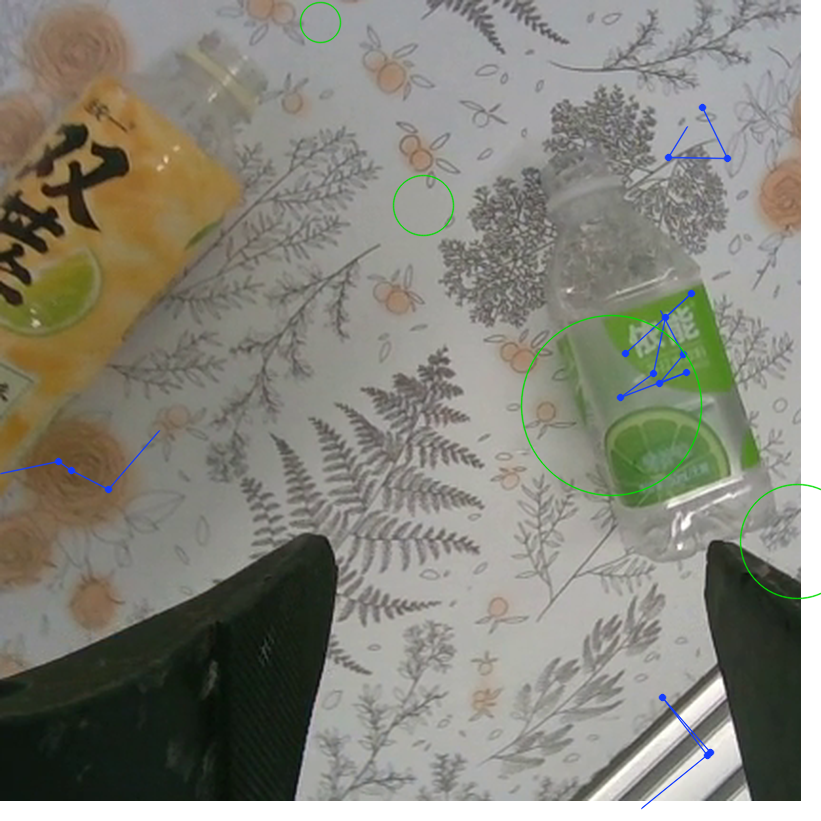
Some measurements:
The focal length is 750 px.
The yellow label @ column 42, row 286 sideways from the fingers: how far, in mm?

left: 162

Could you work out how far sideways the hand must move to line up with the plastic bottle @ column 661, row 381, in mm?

right: 53

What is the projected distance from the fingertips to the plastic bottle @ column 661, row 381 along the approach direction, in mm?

118

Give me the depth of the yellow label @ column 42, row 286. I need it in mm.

252

